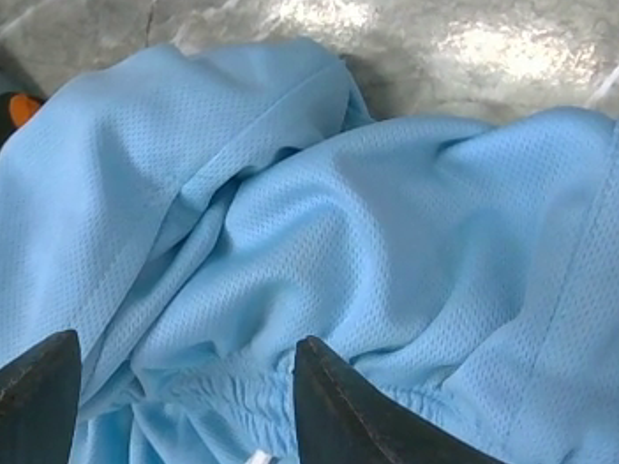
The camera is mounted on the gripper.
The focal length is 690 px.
can u tell if the shorts seen at column 424, row 249 is left or right of gripper
a) right
b) left
a
Advance the TCP 0.1 m along its approach direction: would it remain short of the shorts seen at column 424, row 249?
a) Yes
b) No
b
